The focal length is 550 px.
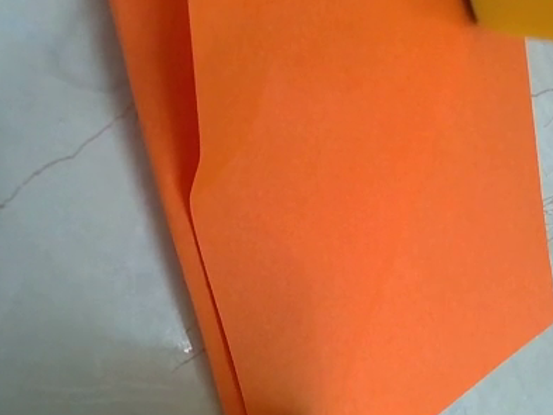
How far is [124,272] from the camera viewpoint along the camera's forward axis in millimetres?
74

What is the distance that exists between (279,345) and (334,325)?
0.012 m

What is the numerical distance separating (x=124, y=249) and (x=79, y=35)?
2.7cm

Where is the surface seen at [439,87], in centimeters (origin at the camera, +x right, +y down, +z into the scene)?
(3.1, -2.3, 10.7)

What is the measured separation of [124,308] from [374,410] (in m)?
0.053

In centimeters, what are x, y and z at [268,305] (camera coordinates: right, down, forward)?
(-0.1, 1.5, 8.6)

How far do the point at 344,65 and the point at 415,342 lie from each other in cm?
5.4

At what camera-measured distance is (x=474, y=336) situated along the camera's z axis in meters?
0.117

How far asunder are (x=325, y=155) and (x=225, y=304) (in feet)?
0.096

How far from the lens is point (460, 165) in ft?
0.367

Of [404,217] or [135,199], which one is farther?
[404,217]

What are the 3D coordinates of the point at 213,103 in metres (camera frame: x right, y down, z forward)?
(-0.009, -0.014, 0.079)

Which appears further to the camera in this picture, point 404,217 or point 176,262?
point 404,217

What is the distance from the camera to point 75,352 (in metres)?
0.071

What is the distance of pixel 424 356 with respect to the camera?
0.354 ft

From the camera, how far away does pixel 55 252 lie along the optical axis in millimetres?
69

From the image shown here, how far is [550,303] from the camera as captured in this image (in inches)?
5.34

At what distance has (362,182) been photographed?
9.6 centimetres

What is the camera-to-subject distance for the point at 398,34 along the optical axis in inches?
3.96
